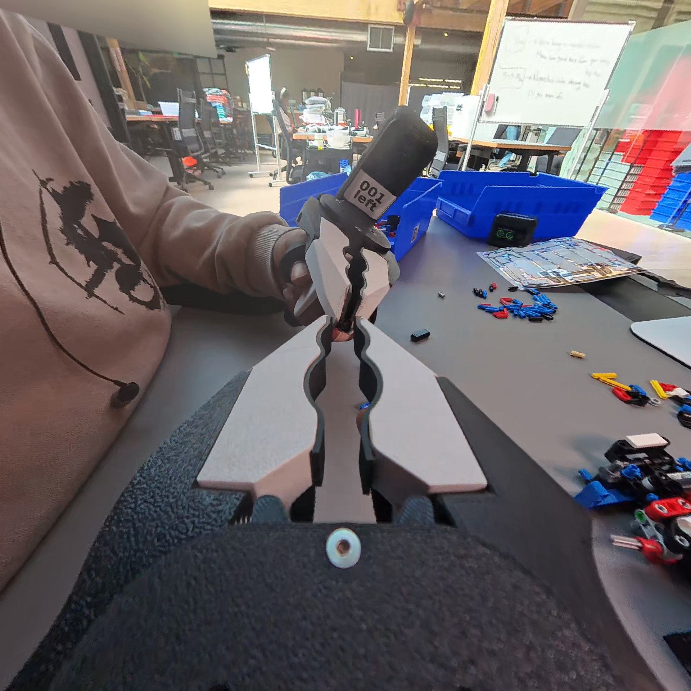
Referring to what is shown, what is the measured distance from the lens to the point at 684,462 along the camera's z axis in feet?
0.678

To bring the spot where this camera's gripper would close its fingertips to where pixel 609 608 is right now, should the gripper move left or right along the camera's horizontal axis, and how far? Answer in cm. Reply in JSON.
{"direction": "right", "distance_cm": 4.2}

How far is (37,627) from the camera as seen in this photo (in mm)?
135

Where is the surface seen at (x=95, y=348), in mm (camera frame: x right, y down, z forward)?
(-185, 3, 214)

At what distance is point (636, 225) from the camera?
351.5 centimetres

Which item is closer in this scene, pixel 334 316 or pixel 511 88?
pixel 334 316

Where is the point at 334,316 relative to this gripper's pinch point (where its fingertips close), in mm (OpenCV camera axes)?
(-6, -1, 2)

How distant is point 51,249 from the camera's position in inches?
7.93

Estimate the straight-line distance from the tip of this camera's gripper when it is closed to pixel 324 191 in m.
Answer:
0.522

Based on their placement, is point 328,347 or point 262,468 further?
point 328,347

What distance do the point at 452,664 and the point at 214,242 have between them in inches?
14.42

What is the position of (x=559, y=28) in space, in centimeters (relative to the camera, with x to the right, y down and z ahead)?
(154.5, -228.9, 209.7)

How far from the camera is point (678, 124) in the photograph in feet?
10.737

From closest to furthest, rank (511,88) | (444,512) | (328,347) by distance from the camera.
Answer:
(444,512) → (328,347) → (511,88)

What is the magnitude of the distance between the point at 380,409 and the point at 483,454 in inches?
1.08

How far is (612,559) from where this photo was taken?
6.49 inches

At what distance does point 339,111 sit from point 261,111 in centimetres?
104.3

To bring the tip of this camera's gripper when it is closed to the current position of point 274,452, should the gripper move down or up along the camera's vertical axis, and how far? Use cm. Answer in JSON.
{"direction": "down", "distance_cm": 4.0}

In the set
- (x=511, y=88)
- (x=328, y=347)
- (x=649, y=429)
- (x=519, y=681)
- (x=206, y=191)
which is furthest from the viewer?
(x=206, y=191)

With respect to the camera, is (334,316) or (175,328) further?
(175,328)

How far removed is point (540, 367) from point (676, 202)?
5215 mm

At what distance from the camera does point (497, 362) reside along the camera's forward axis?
0.301 meters

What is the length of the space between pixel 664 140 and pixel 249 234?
560.8 cm

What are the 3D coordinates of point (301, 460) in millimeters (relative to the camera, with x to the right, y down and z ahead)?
(-10, 27, 69)

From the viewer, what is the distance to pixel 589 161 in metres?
4.301

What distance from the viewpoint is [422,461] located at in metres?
0.068

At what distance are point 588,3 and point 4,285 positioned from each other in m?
6.584
